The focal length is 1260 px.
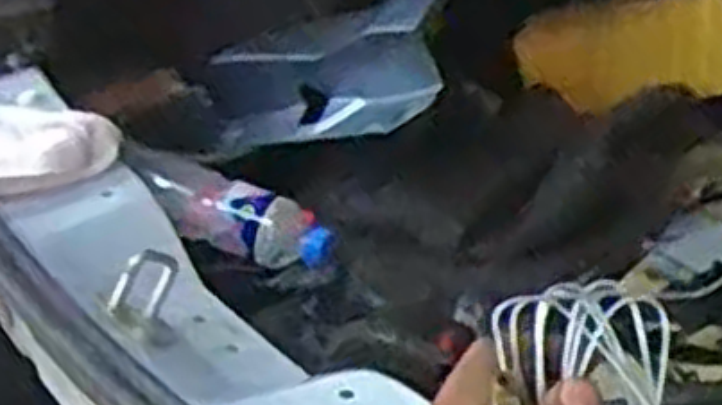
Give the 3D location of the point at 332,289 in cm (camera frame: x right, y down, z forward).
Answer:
(-2.3, 6.9, 99.8)

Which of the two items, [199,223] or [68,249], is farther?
[199,223]

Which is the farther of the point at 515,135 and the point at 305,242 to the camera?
the point at 515,135

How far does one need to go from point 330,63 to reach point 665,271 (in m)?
0.346

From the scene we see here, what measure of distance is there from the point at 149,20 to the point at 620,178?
48.3 cm

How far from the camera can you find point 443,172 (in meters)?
1.183

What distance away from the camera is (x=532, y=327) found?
483mm

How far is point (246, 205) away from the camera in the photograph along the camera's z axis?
3.375 ft

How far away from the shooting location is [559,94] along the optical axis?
1.183 m

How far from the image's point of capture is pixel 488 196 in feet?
3.924

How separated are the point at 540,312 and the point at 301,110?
0.691 m

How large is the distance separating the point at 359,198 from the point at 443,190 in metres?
0.080

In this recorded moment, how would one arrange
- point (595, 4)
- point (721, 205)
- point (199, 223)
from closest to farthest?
1. point (199, 223)
2. point (721, 205)
3. point (595, 4)

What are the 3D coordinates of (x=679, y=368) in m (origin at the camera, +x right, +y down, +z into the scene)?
(0.246, 0.128, 0.963)

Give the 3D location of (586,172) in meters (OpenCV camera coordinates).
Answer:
(0.217, -0.028, 1.209)

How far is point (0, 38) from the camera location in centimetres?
116.7

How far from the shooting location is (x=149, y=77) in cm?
119.6

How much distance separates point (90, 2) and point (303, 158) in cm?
24.4

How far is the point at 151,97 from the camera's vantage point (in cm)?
119.1

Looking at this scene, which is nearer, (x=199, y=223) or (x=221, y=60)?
(x=199, y=223)

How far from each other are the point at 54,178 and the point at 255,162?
0.326 meters

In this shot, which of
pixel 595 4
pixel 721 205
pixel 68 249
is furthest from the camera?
pixel 595 4

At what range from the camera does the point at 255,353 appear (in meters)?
0.763
